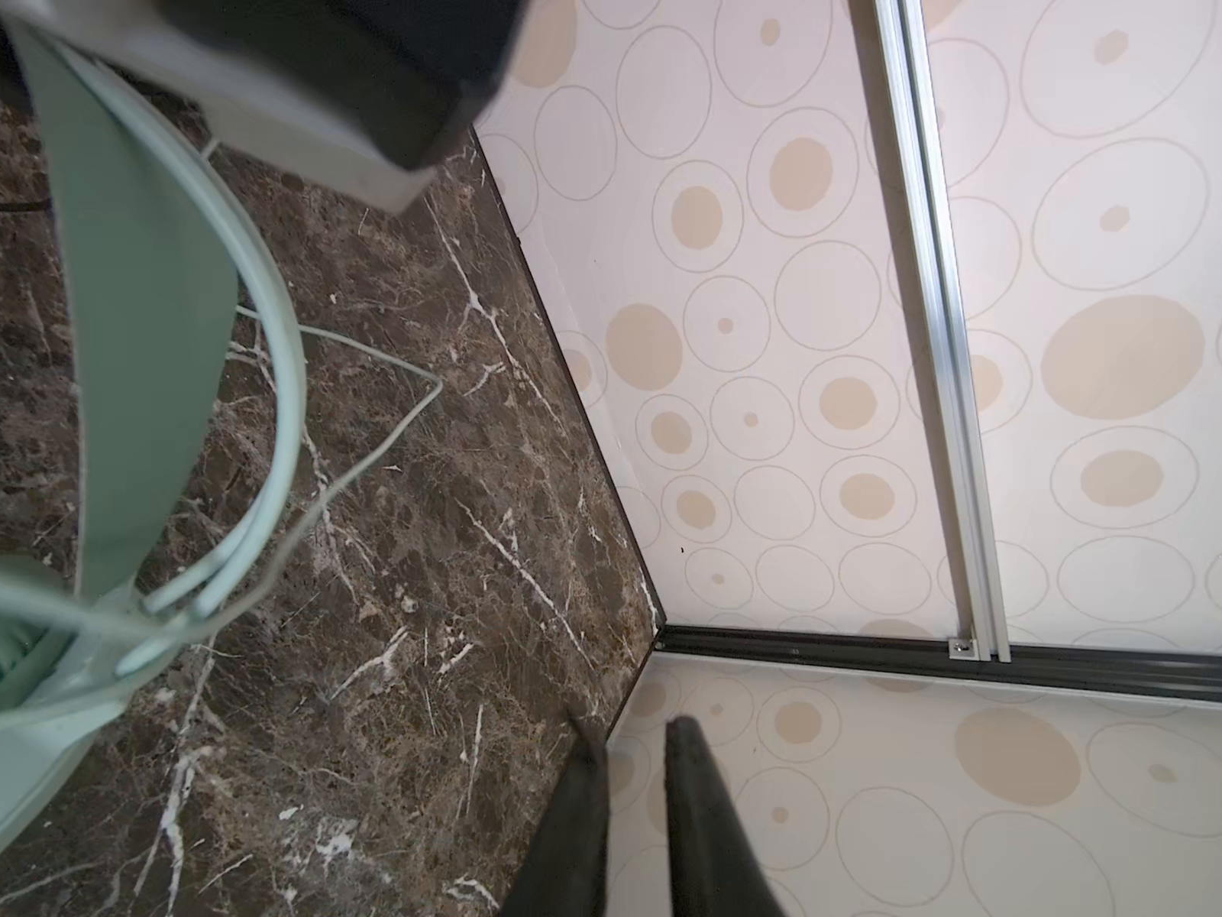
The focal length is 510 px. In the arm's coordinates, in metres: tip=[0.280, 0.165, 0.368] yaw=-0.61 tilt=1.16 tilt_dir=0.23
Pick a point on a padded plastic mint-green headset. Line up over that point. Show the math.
Padded plastic mint-green headset: pixel (153, 316)
Going straight down, the gripper lands at: (80, 664)
Gap right in the picture ≈ -0.059 m (measured parallel to the ground, though from here the point appears right of the landing spot)
Gap up in the picture ≈ 0.084 m
Picture right, in the arm's axes = (cos(yaw), sin(yaw)) = (cos(-0.61), sin(-0.61)) = (0.820, -0.573)
Picture up, in the arm's axes = (-sin(yaw), cos(yaw)) = (0.573, 0.820)
Move = gap right · picture right + gap up · picture up = -0.059 · (0.820, -0.573) + 0.084 · (0.573, 0.820) = (0.000, 0.103) m
Target = tip + move = (0.280, 0.165) + (0.000, 0.103) = (0.280, 0.268) m
Distance to move = √(0.000² + 0.103²) = 0.103 m
Lined up before the move (within 0.02 m)? 0.103 ≥ 0.02, so no
